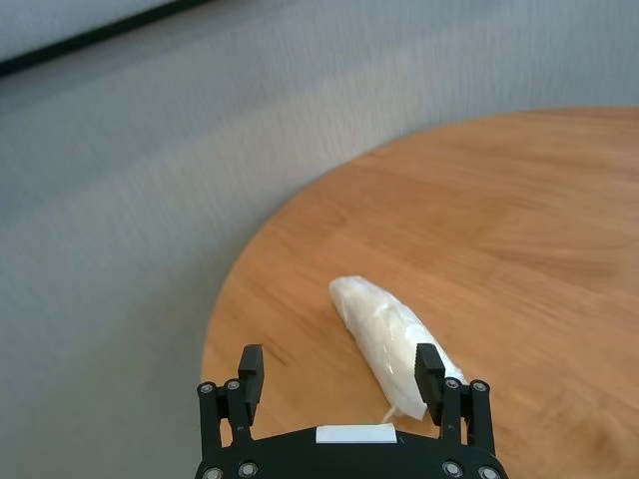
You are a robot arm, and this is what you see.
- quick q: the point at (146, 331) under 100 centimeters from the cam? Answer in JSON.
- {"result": true}
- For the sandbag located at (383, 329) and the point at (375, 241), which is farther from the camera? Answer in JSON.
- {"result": "point at (375, 241)"}
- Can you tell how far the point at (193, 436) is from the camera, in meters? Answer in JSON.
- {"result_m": 0.69}
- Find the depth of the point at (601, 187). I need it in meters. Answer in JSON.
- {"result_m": 0.38}
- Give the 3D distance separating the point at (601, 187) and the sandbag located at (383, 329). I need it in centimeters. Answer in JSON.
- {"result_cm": 28}
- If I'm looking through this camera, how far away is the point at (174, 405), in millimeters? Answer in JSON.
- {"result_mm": 633}
